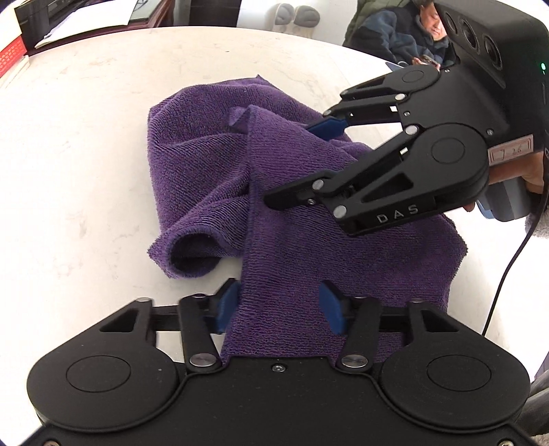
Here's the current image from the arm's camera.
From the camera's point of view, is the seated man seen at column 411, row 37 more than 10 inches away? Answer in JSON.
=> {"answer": true}
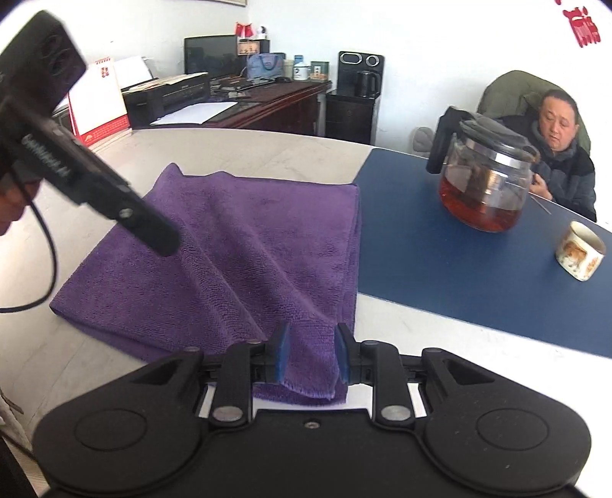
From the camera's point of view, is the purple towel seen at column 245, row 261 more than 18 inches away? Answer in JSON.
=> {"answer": false}
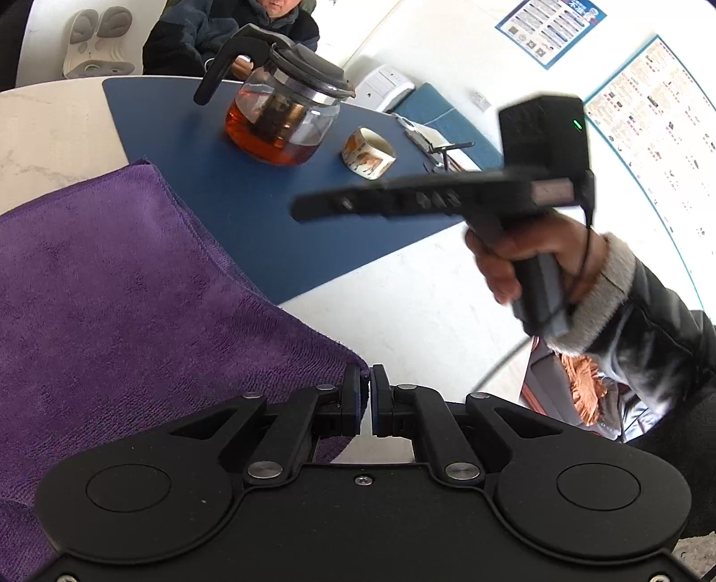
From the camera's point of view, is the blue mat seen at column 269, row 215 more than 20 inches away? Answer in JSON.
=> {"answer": false}
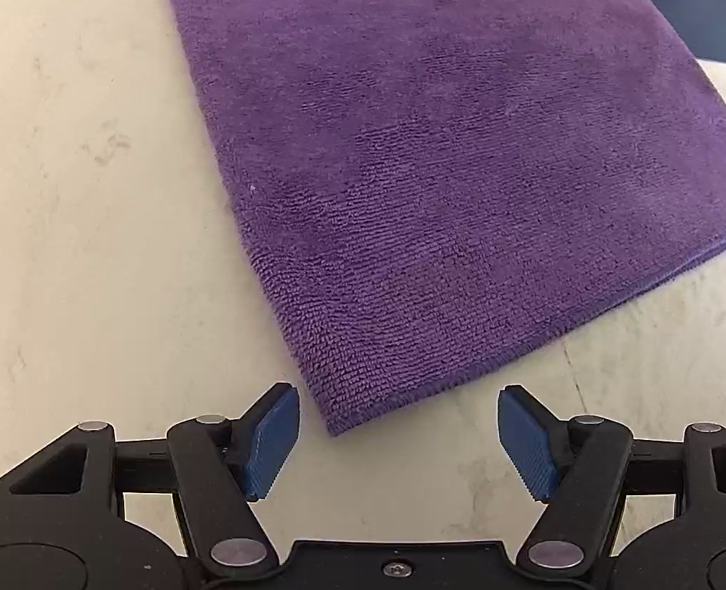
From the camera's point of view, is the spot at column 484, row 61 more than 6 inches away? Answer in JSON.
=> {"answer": true}
